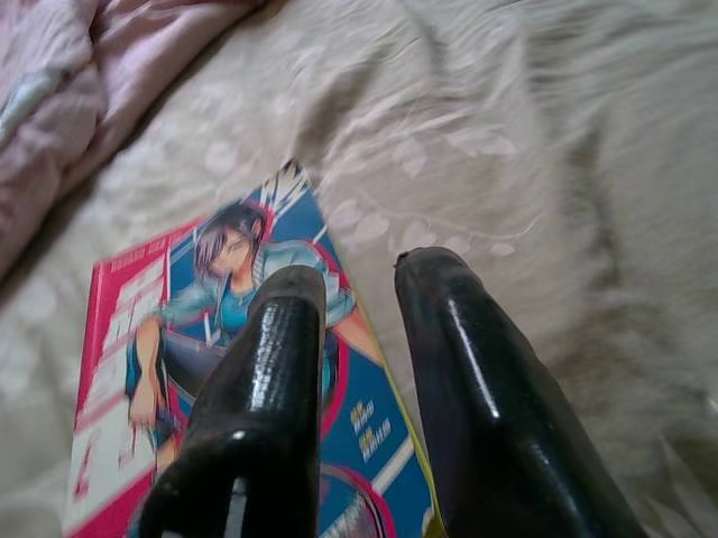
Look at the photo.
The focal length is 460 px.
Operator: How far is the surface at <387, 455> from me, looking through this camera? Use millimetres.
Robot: 137 mm
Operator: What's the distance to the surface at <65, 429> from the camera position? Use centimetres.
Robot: 19.4 cm
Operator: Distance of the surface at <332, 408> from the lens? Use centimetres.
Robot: 15.2 cm
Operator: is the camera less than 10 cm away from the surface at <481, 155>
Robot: no
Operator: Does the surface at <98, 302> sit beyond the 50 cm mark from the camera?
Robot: no
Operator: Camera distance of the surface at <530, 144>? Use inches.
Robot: 8.5 in
